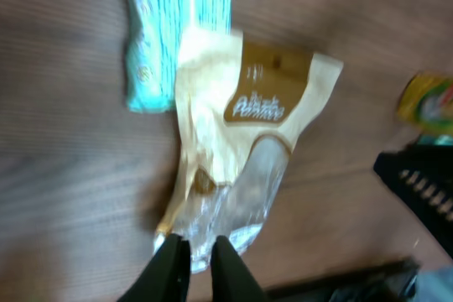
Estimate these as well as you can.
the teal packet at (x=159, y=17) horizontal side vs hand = Left.
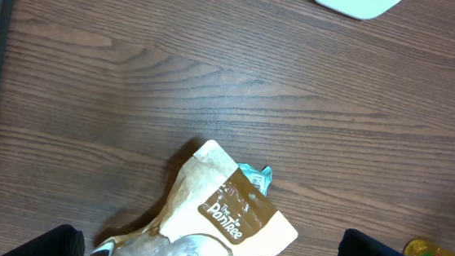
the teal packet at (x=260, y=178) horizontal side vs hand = Right.
